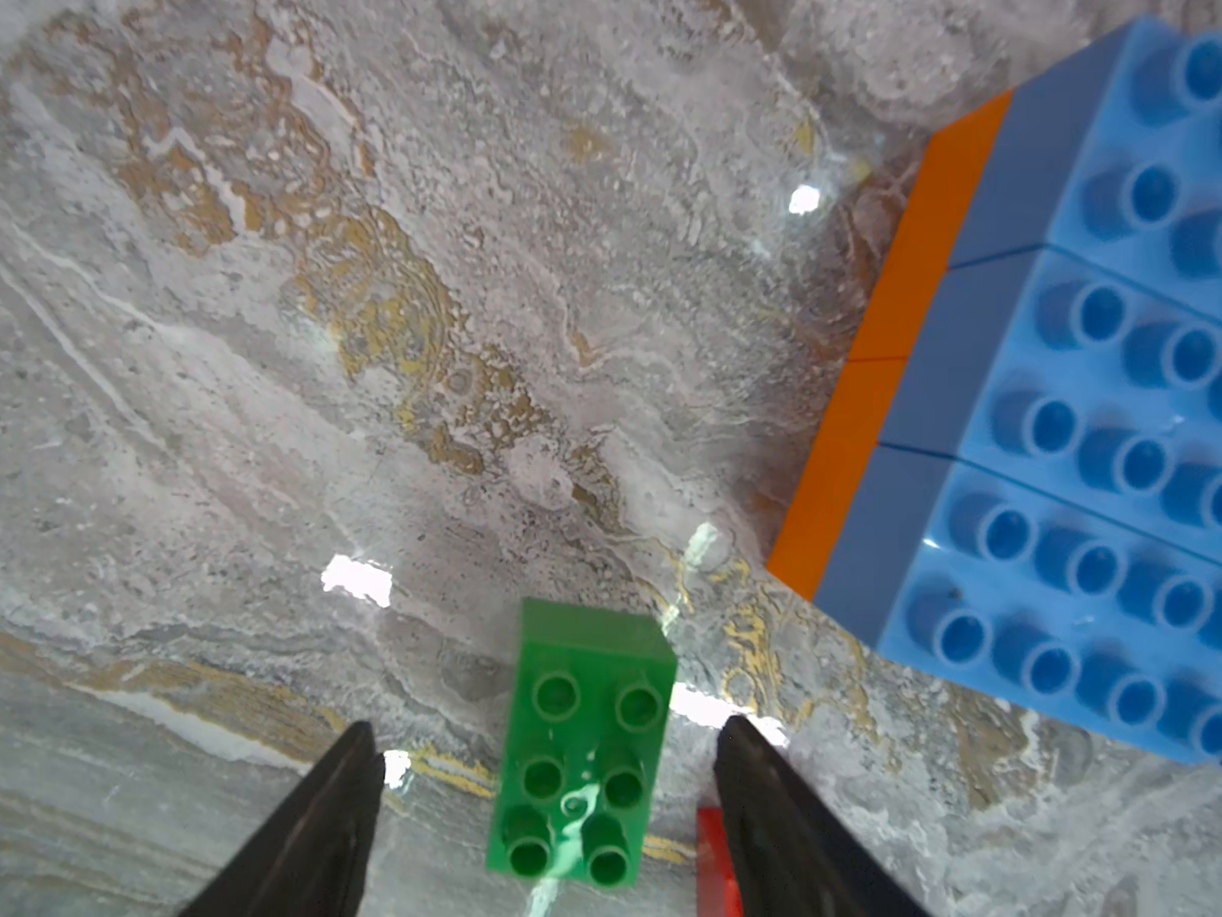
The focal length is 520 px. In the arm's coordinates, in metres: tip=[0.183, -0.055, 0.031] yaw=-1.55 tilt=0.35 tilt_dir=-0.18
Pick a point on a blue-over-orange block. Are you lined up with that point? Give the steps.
Blue-over-orange block: pixel (1093, 380)
Where the gripper would land: (550, 722)
Gap right in the image: about 0.082 m
Gap up in the image: about 0.061 m
Image right, in the arm's axes = (cos(yaw), sin(yaw)) = (cos(-1.55), sin(-1.55)) = (0.021, -1.000)
Image up, in the arm's axes = (-sin(yaw), cos(yaw)) = (1.000, 0.021)
Move = gap right * image right + gap up * image up = 0.082 * (0.021, -1.000) + 0.061 * (1.000, 0.021) = (0.063, -0.081) m
New position = tip + move = (0.183, -0.055) + (0.063, -0.081) = (0.246, -0.136) m
Length of the move = sqrt(0.063^2 + (-0.081)^2) = 0.103 m
Lined up (within 0.02 m)? 0.103 >= 0.02, so no
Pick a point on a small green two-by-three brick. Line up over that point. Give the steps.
Small green two-by-three brick: pixel (586, 675)
Where the gripper would land: (550, 722)
Gap right in the image: about 0.007 m
Gap up in the image: about 0.009 m
Image right, in the arm's axes = (cos(yaw), sin(yaw)) = (cos(-1.55), sin(-1.55)) = (0.021, -1.000)
Image up, in the arm's axes = (-sin(yaw), cos(yaw)) = (1.000, 0.021)
Move = gap right * image right + gap up * image up = 0.007 * (0.021, -1.000) + 0.009 * (1.000, 0.021) = (0.009, -0.007) m
New position = tip + move = (0.183, -0.055) + (0.009, -0.007) = (0.192, -0.062) m
Length of the move = sqrt(0.009^2 + (-0.007)^2) = 0.011 m
Lined up to begin with (within 0.02 m)? 0.011 < 0.02, so yes
